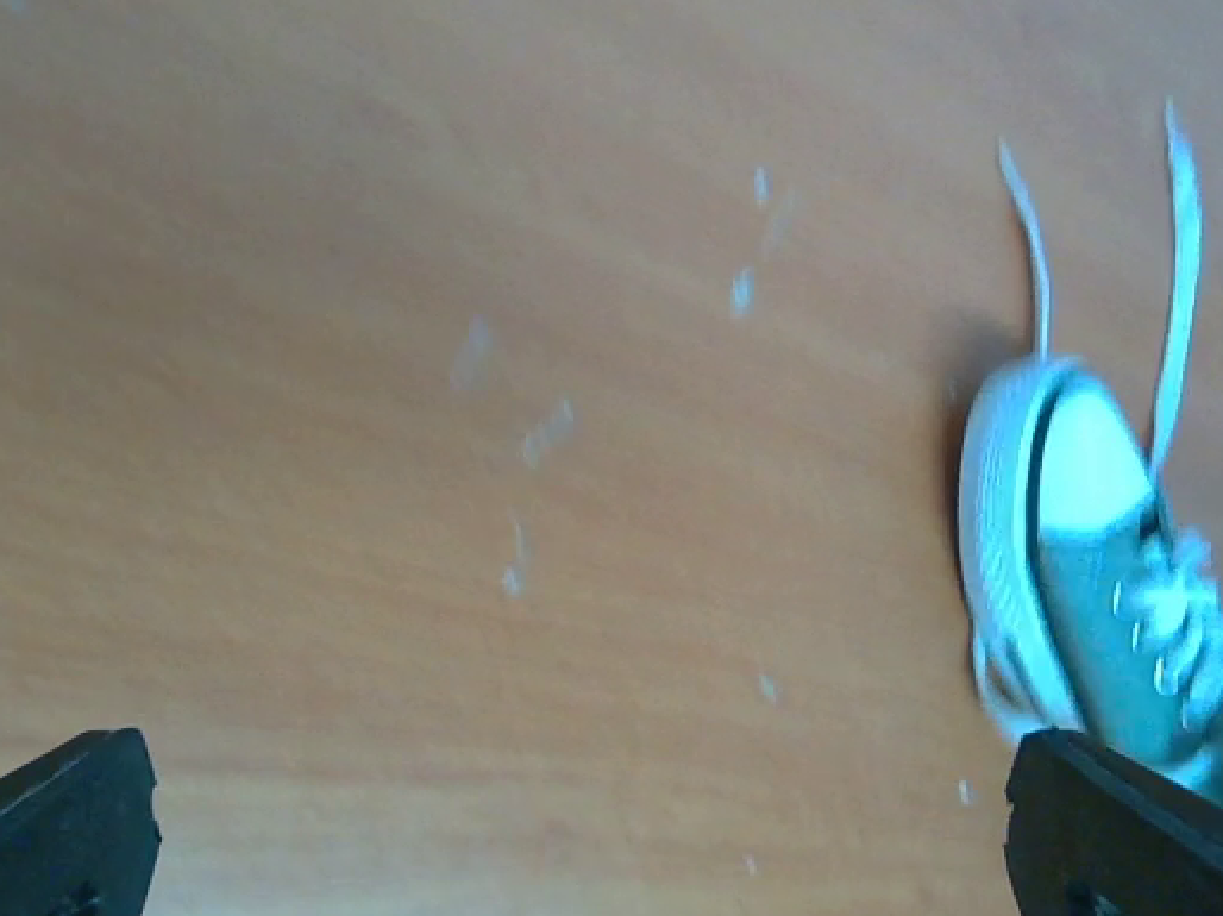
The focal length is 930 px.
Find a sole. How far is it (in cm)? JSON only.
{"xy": [1014, 400], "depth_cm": 30.6}
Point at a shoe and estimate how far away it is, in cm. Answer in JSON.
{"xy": [1102, 626], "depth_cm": 29.9}
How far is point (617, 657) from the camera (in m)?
0.253
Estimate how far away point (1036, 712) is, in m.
0.314
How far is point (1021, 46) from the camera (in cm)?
38.9
